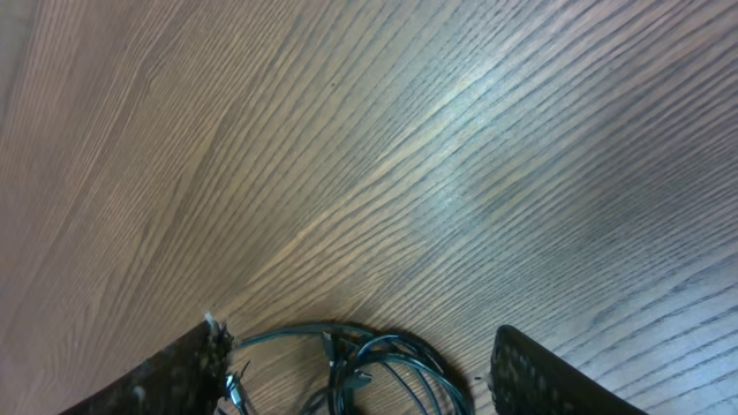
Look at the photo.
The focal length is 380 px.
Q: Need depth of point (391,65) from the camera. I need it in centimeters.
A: 25.3 centimeters
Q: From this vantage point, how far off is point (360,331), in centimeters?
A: 30.3 centimeters
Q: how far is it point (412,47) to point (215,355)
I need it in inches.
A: 8.7 inches
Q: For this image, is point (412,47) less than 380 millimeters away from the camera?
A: yes
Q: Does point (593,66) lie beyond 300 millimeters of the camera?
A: no
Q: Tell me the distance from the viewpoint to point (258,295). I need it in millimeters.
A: 343 millimeters
